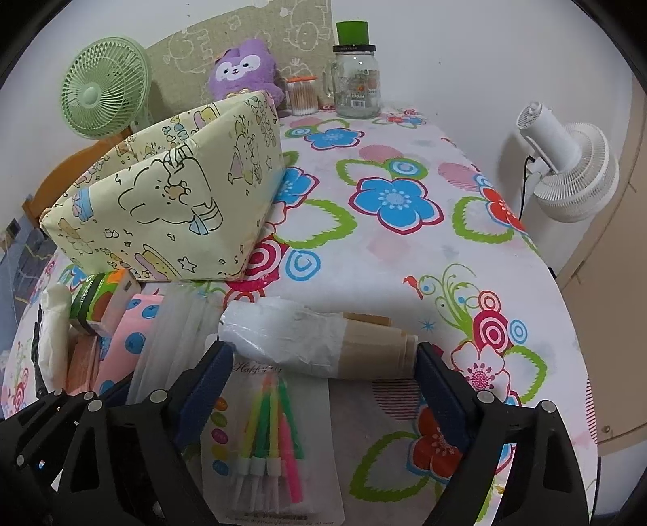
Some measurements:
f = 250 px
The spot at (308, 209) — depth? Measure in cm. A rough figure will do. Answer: Somewhere near 20 centimeters.
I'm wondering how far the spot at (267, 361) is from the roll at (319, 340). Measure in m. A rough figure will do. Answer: About 0.03 meters apart.
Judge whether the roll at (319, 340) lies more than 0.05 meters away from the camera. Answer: Yes.
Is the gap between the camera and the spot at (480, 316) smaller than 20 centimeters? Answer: Yes.
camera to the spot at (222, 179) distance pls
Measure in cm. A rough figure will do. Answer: 12 centimeters or so.
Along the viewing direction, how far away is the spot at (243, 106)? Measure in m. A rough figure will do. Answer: Maybe 0.14 meters.
